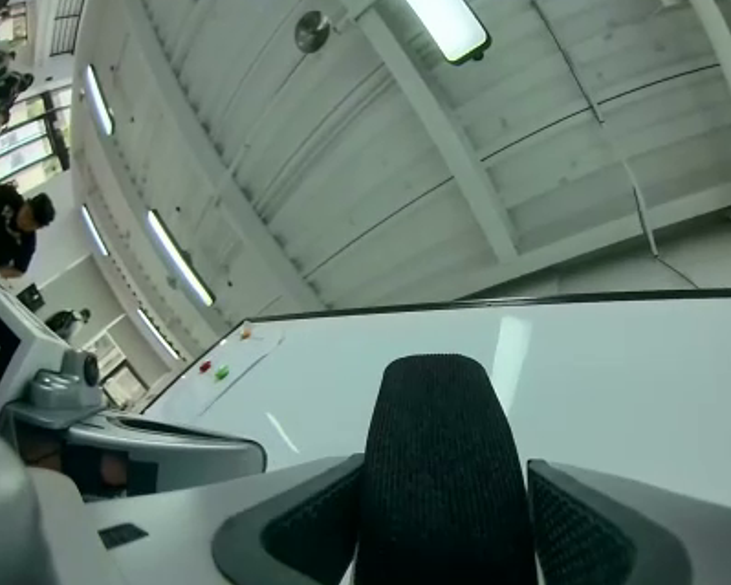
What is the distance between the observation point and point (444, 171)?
55.70 inches

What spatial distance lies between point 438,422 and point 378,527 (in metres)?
0.04

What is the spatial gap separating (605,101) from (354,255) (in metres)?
1.76

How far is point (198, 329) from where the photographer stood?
15.250 feet

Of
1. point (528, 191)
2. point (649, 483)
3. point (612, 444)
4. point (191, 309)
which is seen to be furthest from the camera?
point (191, 309)

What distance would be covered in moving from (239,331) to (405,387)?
2.175ft

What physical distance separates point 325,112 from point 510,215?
1.26 m

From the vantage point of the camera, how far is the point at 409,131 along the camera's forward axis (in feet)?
4.63

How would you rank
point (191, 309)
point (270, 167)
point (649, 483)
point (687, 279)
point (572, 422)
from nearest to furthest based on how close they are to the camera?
point (649, 483) → point (572, 422) → point (687, 279) → point (270, 167) → point (191, 309)

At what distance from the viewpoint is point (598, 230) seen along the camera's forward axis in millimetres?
933

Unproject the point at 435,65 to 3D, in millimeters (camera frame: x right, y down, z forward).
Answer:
(268, -1140, 1168)

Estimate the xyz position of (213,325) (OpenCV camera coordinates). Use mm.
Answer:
(-2081, 406, 3765)

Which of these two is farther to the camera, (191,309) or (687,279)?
(191,309)

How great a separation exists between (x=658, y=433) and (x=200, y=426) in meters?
0.52

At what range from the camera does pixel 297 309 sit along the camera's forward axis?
2442 mm

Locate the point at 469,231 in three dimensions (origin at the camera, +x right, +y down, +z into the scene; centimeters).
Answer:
(57.9, -35.8, 149.7)

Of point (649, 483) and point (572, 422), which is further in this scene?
point (572, 422)

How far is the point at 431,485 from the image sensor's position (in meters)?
0.08

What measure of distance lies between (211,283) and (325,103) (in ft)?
8.84

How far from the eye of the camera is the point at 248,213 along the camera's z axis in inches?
92.43

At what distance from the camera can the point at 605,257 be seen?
3.382ft

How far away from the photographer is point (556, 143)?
3.385 feet

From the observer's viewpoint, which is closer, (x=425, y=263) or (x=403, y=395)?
(x=403, y=395)
